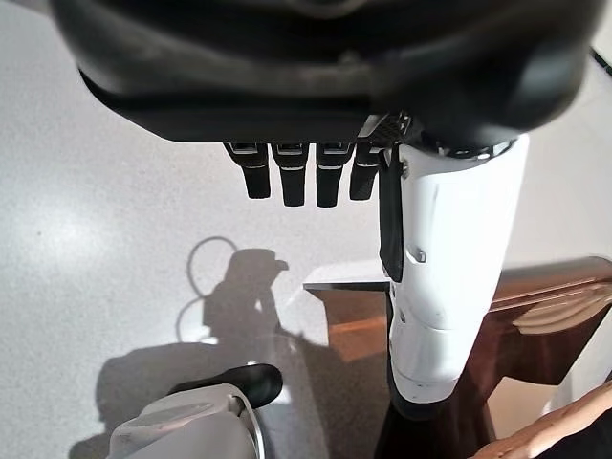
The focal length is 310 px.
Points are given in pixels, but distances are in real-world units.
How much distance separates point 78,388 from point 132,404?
8.1 cm

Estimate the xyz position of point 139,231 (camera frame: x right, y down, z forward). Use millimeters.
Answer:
(-313, 14, 556)

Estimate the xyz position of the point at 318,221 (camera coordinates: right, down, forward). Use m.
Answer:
(0.011, -0.006, 0.654)

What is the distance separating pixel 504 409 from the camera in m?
0.567

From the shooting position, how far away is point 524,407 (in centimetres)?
56.5

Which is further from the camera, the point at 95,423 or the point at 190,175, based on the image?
the point at 190,175

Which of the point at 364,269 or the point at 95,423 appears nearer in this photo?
the point at 95,423

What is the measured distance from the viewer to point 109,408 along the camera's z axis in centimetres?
46.0

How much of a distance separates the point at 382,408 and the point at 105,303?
51.0cm

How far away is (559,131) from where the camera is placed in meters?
0.959

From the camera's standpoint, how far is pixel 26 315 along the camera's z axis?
0.474 metres

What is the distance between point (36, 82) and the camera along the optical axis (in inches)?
23.76

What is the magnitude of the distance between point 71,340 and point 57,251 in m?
0.150

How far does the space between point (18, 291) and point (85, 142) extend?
28.3cm

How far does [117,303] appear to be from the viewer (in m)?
0.509

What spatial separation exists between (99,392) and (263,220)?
1.232ft

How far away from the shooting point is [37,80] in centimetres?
60.5

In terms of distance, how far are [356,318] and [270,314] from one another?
0.168 meters

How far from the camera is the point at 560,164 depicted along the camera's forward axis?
90.9 cm

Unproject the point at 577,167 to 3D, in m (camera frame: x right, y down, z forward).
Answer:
(0.791, -0.170, 0.926)
